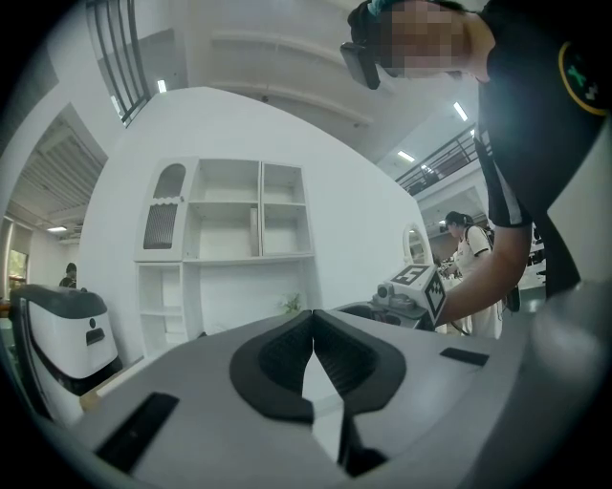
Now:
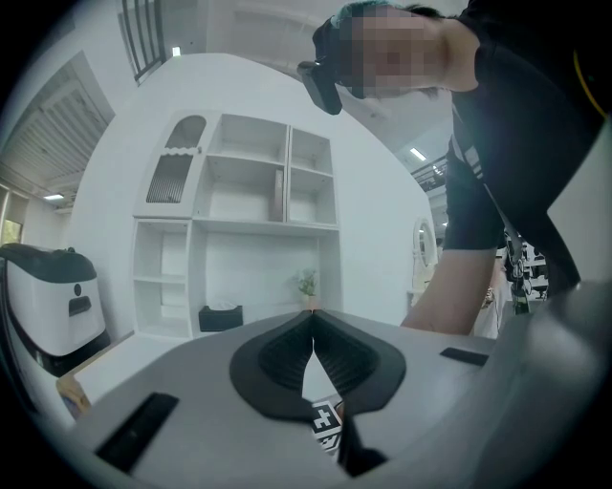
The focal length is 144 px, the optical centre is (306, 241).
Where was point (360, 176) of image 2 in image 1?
[339, 194]
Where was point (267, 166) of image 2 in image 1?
[243, 205]
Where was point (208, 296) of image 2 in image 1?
[205, 323]
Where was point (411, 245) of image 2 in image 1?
[401, 253]
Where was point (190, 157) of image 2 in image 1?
[175, 205]
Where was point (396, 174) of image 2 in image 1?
[378, 185]
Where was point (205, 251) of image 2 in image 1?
[199, 284]
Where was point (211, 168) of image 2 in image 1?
[195, 211]
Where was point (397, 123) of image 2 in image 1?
[380, 130]
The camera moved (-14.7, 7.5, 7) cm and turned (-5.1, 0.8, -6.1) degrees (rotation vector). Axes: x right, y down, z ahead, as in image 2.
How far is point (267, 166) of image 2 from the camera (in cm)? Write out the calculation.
In image 1: (243, 205)
Lens distortion: too large to triangulate
Estimated depth ≈ 69.7 cm
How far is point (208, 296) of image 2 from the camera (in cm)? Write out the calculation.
In image 1: (205, 323)
Lens distortion: too large to triangulate
Estimated depth ≈ 67.6 cm
